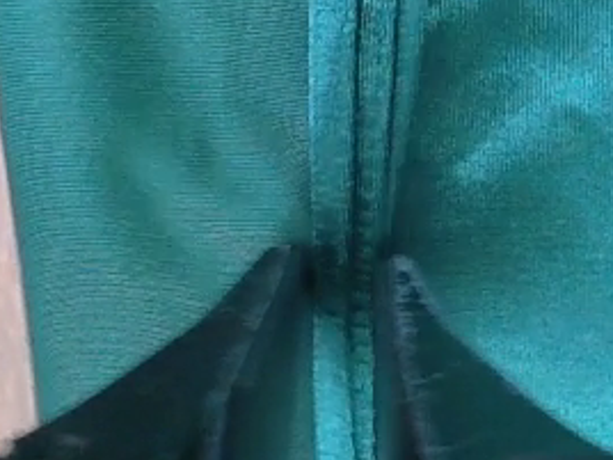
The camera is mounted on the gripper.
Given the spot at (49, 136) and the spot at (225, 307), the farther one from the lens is the spot at (49, 136).
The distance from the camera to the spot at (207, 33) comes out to 14.0 cm.
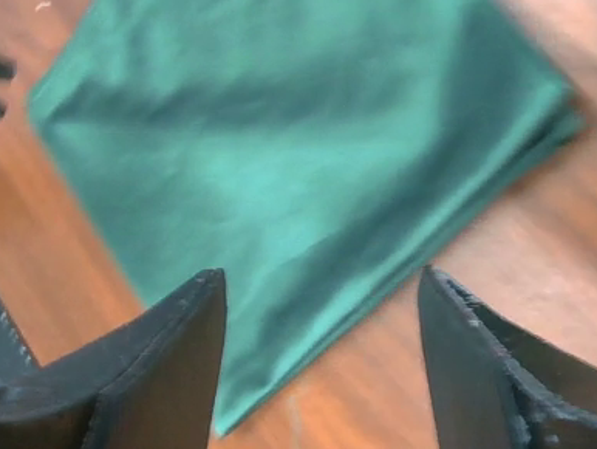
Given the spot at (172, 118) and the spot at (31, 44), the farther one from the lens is the spot at (31, 44).
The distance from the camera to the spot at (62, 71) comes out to 37.9 cm.
